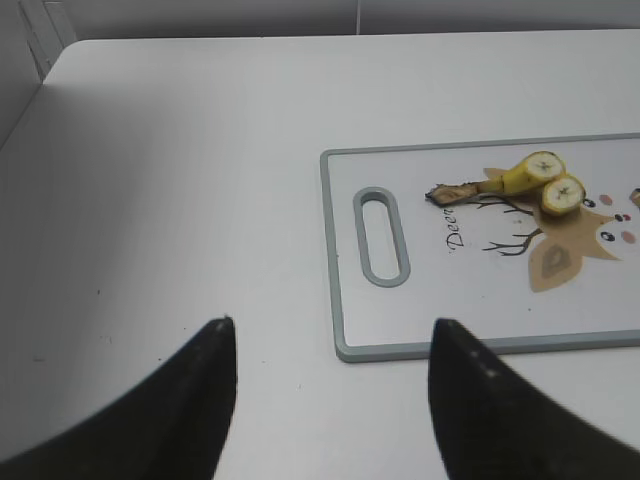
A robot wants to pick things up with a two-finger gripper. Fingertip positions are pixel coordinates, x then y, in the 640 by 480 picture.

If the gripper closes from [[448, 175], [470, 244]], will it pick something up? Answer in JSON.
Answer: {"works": false, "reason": "off_balance"}

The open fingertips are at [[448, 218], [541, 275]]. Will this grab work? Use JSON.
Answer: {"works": false, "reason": "misses"}

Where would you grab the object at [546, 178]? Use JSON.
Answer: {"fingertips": [[507, 166], [545, 235]]}

